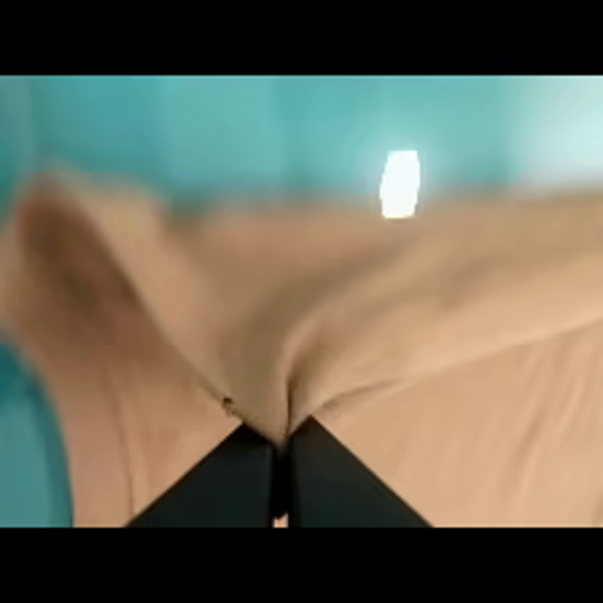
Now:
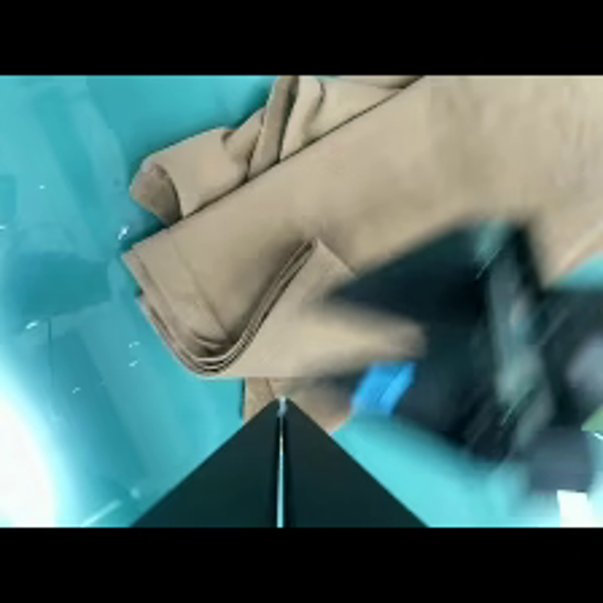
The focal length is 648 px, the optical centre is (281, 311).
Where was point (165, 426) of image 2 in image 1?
out of view
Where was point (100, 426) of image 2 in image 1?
out of view
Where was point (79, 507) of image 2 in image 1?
out of view
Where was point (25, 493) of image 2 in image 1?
out of view
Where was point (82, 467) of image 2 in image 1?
out of view
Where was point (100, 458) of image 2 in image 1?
out of view
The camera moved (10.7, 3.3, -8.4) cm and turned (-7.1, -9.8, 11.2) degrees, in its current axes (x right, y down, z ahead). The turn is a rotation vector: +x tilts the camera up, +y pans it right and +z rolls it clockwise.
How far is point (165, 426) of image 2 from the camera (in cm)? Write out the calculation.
Same point in image 1: out of view, so can't triangulate
Estimated depth ≈ 38.3 cm
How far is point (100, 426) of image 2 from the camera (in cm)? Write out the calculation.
Same point in image 1: out of view, so can't triangulate
Estimated depth ≈ 36.8 cm
